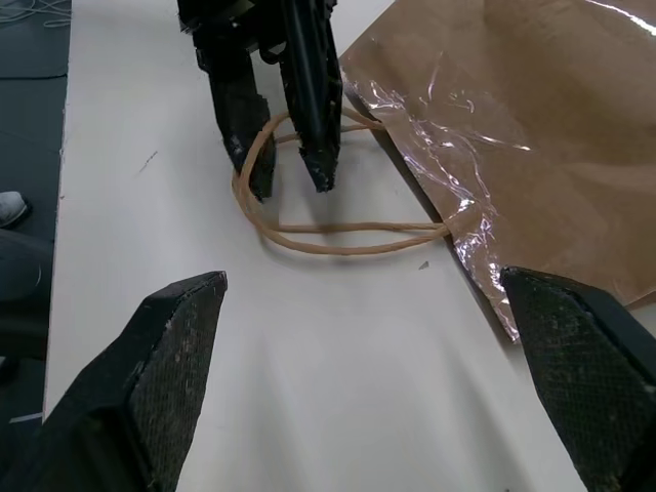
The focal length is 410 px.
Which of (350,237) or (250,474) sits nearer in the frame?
(250,474)

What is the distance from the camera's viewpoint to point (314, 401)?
0.152 metres

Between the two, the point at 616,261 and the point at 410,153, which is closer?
the point at 616,261

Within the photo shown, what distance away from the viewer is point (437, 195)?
0.198 meters

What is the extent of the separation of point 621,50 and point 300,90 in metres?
0.126

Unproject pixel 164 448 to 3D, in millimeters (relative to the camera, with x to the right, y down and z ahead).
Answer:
(-26, 33, 66)

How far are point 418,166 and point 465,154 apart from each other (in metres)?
0.023

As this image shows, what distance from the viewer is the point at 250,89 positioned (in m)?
0.181

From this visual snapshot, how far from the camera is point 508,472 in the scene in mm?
144

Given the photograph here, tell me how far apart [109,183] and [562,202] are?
20.7 centimetres

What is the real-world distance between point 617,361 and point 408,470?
10.2 cm

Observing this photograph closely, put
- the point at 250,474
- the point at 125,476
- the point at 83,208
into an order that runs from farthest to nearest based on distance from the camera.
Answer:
the point at 83,208 → the point at 250,474 → the point at 125,476

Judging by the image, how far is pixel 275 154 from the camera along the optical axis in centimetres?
19.5

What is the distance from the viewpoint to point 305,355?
161mm

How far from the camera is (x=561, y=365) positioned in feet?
0.254

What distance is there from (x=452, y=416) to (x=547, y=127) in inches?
5.02

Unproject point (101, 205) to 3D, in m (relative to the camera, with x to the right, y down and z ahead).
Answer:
(-0.105, -0.019, 0.191)

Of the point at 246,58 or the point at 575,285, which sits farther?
the point at 246,58

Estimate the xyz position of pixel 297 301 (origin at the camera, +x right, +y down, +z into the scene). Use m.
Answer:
(-0.010, 0.024, 0.172)

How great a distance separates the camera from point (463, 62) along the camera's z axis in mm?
202

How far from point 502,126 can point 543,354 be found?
135 millimetres

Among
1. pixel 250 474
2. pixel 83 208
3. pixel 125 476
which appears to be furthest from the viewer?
pixel 83 208

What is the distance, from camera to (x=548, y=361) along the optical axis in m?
0.082
